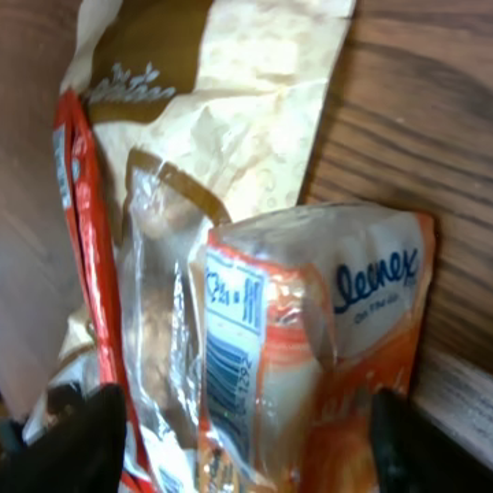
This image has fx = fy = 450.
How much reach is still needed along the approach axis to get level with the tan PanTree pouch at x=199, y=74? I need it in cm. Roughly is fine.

6 cm.

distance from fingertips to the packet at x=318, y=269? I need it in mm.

39 mm.

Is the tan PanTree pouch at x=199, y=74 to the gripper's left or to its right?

Left.

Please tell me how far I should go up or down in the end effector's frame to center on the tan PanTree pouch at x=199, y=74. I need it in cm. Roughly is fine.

Up by 6 cm.

